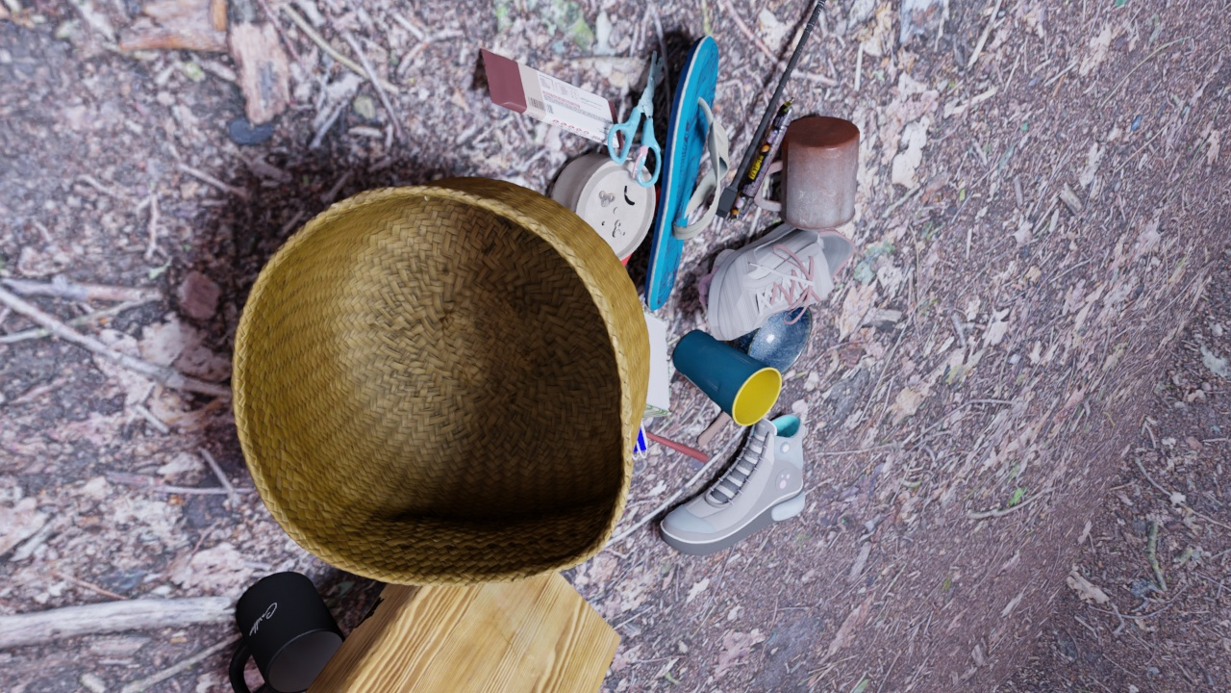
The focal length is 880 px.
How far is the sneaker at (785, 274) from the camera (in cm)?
102.6
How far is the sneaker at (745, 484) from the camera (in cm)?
124.4
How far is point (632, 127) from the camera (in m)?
0.826
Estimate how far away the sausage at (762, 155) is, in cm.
99.3
